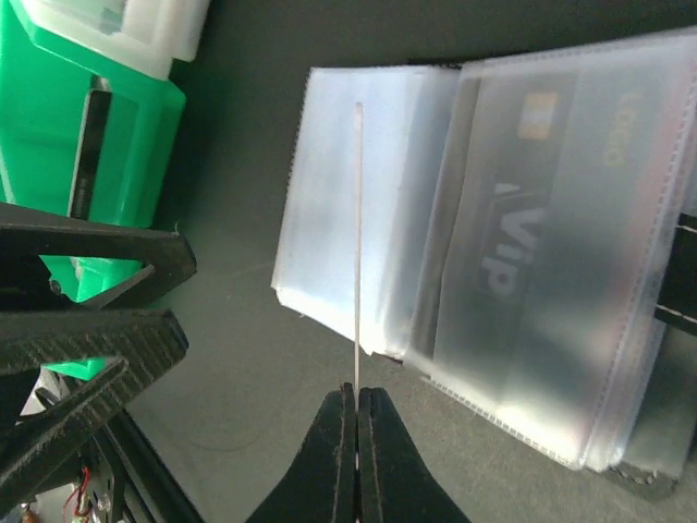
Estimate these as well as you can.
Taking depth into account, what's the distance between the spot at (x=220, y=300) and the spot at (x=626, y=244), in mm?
About 208 millimetres.

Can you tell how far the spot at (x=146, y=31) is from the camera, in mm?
About 222 millimetres.

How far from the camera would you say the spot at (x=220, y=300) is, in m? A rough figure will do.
About 0.25 metres.

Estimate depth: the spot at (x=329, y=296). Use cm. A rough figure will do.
About 16 centimetres.

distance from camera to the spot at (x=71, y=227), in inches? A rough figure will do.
About 6 inches.

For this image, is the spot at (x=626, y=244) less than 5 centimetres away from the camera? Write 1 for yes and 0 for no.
0

